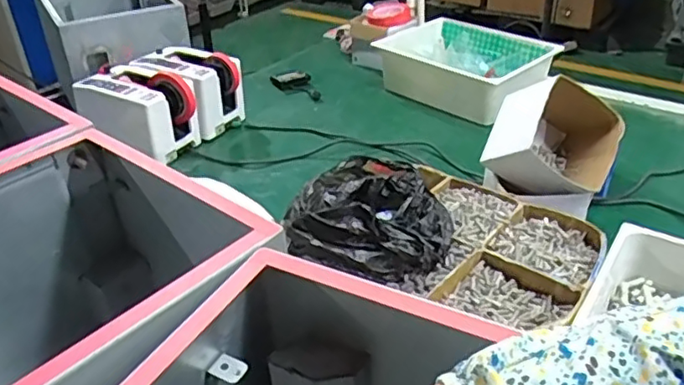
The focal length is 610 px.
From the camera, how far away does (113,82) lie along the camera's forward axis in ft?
3.809

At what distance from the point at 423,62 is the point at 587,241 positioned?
24.01 inches

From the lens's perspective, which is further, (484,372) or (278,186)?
(278,186)

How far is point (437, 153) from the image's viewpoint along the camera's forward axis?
1194mm

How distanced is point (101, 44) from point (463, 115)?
0.831 m

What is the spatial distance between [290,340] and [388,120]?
84.0cm

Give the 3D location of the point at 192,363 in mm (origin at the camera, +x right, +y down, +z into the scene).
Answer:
(-114, 131, 469)

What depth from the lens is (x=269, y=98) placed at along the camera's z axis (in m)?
1.406

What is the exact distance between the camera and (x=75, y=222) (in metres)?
0.683

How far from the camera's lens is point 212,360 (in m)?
0.472

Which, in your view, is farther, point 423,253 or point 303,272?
point 423,253

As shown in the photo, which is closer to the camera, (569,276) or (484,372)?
(484,372)

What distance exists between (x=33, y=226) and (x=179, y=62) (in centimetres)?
65.8

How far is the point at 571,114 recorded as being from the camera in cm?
91.5

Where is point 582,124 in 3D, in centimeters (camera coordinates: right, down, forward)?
(36.2, -10.3, 92.7)

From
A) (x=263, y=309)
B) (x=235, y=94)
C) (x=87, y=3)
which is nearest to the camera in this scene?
(x=263, y=309)

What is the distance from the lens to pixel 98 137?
0.652 metres

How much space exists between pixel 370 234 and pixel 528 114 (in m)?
0.303

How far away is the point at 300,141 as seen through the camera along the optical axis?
4.069 feet

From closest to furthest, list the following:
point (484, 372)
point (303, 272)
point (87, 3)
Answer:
point (484, 372)
point (303, 272)
point (87, 3)

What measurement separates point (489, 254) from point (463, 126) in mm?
543

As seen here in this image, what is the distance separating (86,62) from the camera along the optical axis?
1406mm

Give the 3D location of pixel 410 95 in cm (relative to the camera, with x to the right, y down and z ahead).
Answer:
(15.6, -22.1, 140.6)
